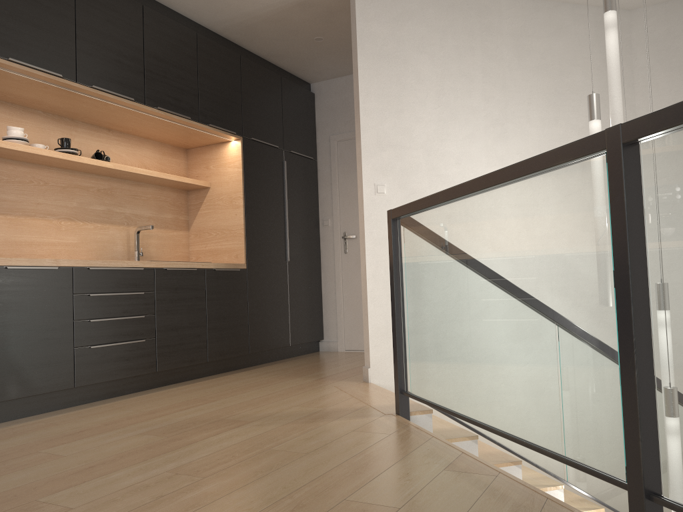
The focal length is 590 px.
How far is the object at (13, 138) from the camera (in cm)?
358.5
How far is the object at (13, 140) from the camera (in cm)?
358.7
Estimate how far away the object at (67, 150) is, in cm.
391.1
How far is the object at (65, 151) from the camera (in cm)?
391.2
